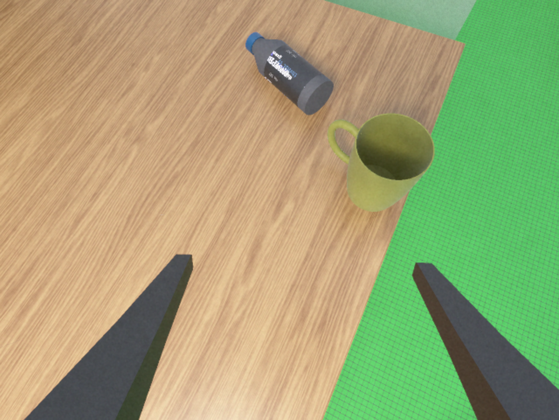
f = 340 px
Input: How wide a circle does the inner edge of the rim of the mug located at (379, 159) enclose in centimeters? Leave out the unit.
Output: 8.1
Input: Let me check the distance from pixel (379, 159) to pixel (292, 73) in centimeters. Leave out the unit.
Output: 16.9
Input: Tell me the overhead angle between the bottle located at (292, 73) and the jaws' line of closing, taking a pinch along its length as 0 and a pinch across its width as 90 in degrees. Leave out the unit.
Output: 47
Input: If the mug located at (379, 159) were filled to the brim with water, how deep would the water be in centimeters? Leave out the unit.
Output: 10.3
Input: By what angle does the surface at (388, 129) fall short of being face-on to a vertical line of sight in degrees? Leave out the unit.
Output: 89
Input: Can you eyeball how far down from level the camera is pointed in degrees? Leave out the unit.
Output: 69
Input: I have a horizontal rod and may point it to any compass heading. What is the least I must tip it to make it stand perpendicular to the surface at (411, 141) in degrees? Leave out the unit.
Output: 1
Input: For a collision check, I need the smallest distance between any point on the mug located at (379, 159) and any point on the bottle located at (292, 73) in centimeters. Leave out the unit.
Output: 6.3
